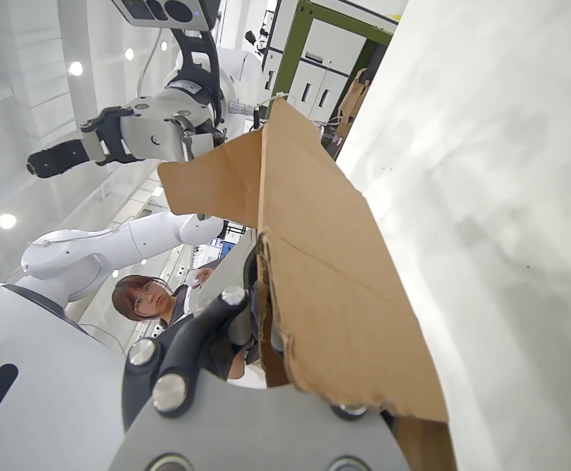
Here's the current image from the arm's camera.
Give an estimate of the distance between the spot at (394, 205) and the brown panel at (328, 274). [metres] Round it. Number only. 0.3
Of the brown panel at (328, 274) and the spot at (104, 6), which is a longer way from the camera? spot at (104, 6)
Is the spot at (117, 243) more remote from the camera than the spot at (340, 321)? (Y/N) Y
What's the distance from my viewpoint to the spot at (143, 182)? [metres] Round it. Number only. 5.7
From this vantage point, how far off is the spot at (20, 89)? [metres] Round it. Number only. 3.0
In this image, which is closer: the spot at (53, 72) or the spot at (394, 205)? spot at (394, 205)
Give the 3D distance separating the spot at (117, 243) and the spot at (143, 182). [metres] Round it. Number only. 6.4
